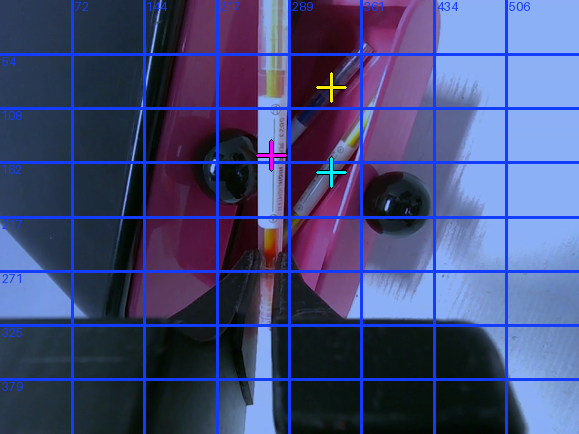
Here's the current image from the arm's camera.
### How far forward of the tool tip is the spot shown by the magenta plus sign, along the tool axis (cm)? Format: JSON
{"result_cm": 0.8}

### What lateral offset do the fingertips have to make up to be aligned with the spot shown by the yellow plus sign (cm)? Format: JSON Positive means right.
{"right_cm": 3.1}

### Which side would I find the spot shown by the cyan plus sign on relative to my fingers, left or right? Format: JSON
{"result": "right"}

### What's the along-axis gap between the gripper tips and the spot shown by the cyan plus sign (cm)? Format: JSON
{"result_cm": 6.2}

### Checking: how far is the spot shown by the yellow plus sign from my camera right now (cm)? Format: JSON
{"result_cm": 19.3}

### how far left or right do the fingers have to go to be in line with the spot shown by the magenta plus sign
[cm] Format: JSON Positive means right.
{"right_cm": 0.2}

